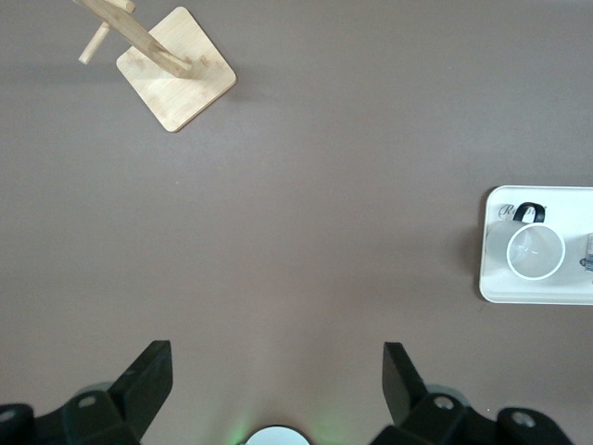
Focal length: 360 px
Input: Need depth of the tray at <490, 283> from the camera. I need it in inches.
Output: Depth: 26.6in.
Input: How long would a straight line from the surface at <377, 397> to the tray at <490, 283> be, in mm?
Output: I'd say 314mm.
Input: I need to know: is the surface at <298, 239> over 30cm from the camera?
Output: yes
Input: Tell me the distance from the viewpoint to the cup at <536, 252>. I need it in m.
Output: The camera is 0.653m from the cup at <536, 252>.
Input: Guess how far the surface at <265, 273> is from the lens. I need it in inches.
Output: Roughly 27.1in from the viewpoint.
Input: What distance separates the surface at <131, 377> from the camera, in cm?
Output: Close to 12.1cm.
